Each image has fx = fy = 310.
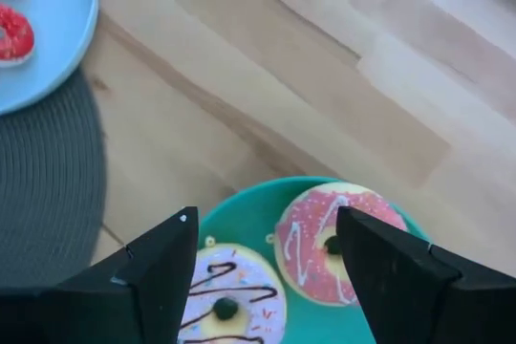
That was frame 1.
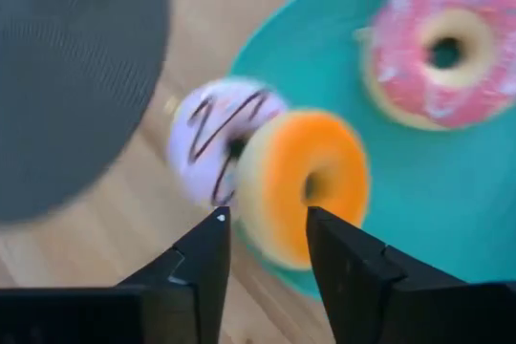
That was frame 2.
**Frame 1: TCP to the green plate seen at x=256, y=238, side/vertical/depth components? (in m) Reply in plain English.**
For the tool tip to get to the green plate seen at x=256, y=238, move it 0.003 m to the left, 0.068 m down and 0.095 m forward.

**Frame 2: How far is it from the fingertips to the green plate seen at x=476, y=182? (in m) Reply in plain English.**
The green plate seen at x=476, y=182 lies roughly 0.138 m from the fingertips.

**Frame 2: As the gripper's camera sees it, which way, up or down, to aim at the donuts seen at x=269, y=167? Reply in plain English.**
Pointing the TCP at the donuts seen at x=269, y=167 means moving it in the image up.

